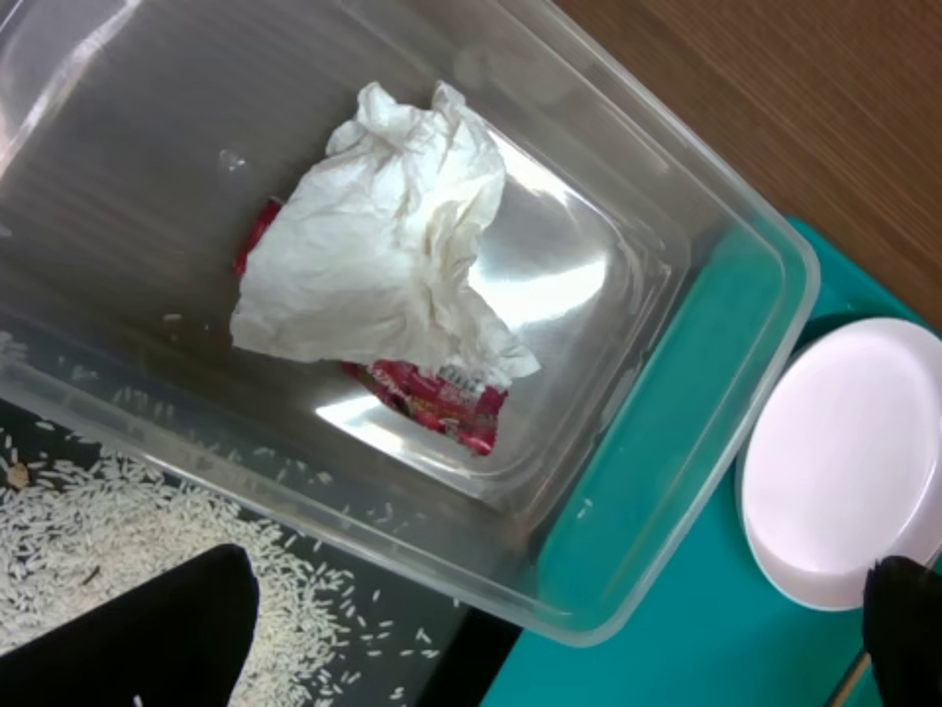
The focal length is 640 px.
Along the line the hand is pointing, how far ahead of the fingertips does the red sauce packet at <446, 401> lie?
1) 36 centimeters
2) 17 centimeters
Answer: 2
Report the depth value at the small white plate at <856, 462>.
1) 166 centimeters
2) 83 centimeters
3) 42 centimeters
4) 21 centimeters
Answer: 3
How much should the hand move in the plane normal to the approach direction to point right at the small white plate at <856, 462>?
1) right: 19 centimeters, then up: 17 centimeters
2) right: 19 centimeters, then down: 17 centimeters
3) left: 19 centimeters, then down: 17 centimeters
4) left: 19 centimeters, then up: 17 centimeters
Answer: 2
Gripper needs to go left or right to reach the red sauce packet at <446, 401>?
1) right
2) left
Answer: 2
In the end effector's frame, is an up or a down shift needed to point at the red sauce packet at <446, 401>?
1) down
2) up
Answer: 1
